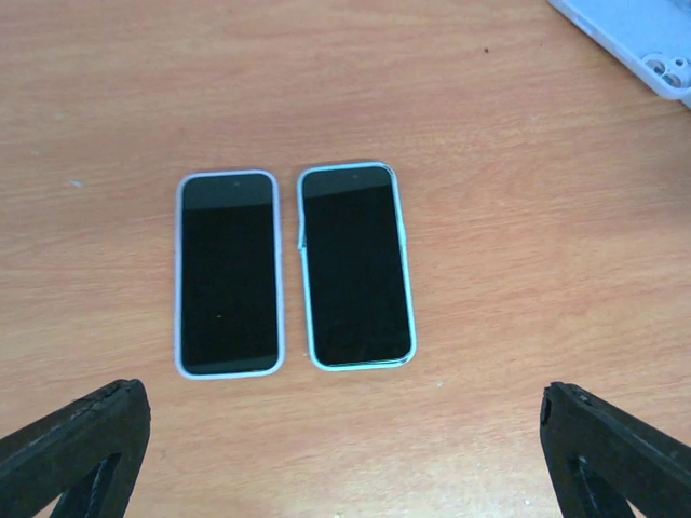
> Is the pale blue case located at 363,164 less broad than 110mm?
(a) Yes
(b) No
(a) Yes
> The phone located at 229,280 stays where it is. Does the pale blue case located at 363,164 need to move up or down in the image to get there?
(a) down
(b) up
(a) down
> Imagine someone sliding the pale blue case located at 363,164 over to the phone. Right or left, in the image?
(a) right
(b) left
(b) left
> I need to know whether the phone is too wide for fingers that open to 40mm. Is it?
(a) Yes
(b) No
(a) Yes
